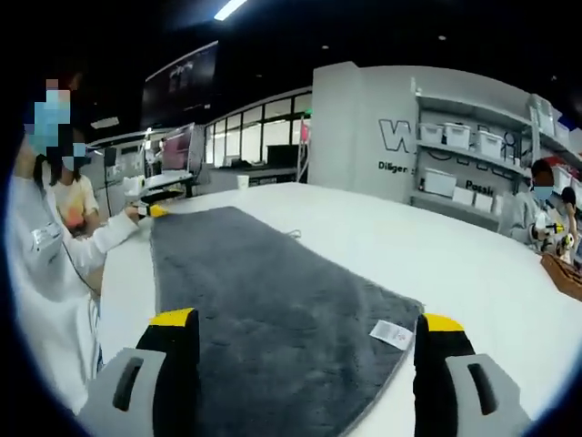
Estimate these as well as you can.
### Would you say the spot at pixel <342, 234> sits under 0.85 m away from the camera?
yes

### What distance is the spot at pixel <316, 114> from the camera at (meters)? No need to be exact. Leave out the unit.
2.70

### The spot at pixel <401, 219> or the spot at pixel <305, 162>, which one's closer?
spot at pixel <401, 219>

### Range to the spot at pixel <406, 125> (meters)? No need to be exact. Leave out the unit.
2.05

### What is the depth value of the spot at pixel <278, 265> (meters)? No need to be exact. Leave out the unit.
0.35

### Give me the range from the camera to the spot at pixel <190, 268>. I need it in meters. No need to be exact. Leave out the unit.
0.32

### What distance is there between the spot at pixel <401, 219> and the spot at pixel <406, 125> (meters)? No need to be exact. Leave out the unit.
2.20

